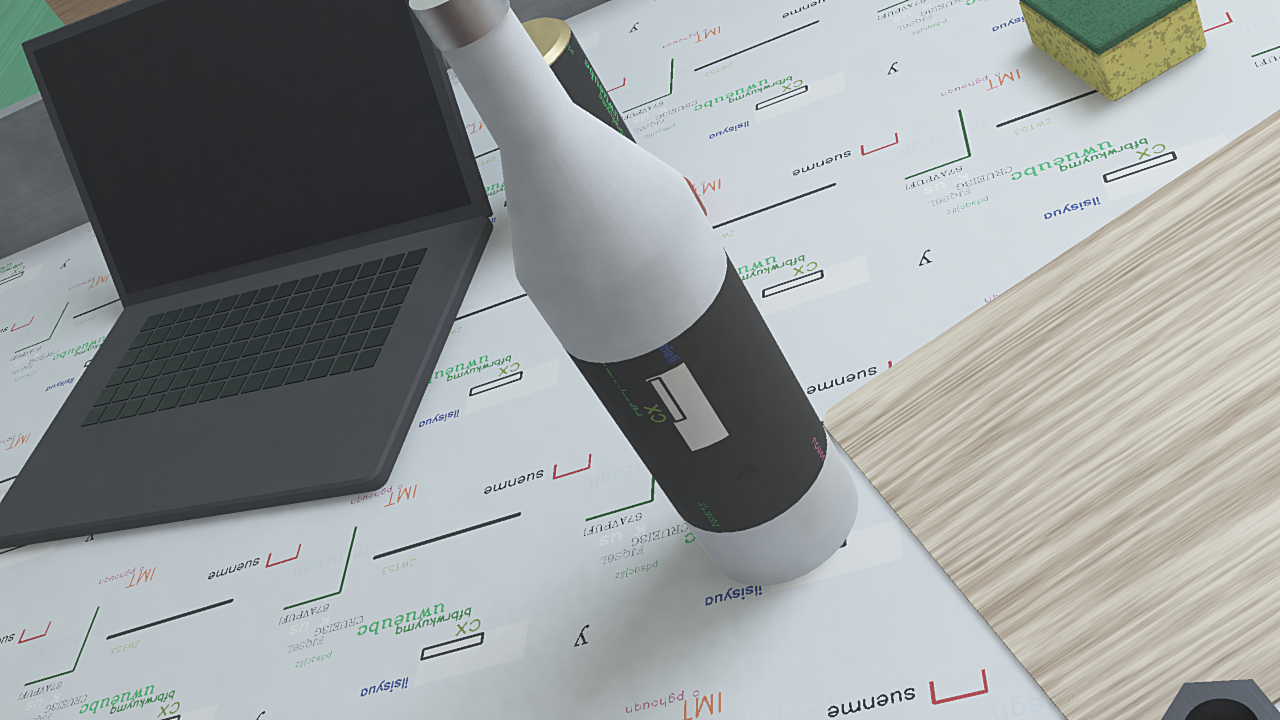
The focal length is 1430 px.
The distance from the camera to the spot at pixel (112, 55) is 1.044 m.
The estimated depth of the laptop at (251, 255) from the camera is 1.053 m.
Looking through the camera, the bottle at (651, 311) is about 0.536 m away.
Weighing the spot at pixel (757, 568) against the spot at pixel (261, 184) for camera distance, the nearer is the spot at pixel (757, 568).
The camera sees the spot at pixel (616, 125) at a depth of 0.911 m.
